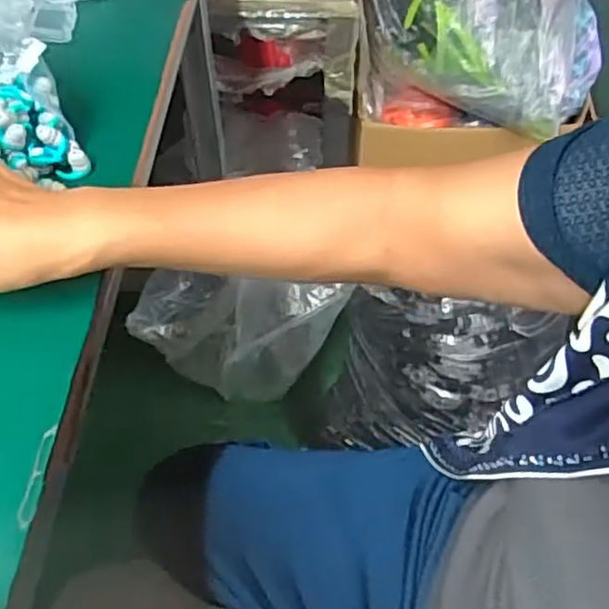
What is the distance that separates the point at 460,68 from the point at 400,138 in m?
0.139

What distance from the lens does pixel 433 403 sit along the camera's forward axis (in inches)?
39.85

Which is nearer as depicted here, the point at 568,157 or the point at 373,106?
the point at 568,157

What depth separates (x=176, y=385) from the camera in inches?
45.49

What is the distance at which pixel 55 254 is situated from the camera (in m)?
0.372

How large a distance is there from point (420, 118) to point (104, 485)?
749mm

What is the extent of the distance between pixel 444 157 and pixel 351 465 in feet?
2.069

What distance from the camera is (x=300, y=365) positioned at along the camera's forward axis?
111.3cm

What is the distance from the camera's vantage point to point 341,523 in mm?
524

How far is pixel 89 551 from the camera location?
3.242ft

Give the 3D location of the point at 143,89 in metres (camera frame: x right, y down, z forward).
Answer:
(-0.183, -0.248, 0.753)

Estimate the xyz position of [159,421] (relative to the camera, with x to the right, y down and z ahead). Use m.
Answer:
(-0.236, 0.192, 1.116)

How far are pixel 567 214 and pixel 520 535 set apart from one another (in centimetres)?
16.1

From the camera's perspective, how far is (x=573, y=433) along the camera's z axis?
0.987 feet

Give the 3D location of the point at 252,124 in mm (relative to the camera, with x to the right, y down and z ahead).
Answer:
(-93, -330, 1186)

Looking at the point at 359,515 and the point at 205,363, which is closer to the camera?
the point at 359,515

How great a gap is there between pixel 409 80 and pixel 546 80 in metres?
0.212

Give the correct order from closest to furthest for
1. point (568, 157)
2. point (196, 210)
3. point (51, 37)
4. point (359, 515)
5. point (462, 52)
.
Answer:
point (568, 157) → point (196, 210) → point (359, 515) → point (51, 37) → point (462, 52)

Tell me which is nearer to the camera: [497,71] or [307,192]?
[307,192]

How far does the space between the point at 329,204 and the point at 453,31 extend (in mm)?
639

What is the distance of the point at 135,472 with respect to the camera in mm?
1063

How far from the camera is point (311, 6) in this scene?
2.691ft

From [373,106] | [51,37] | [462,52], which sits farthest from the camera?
[373,106]
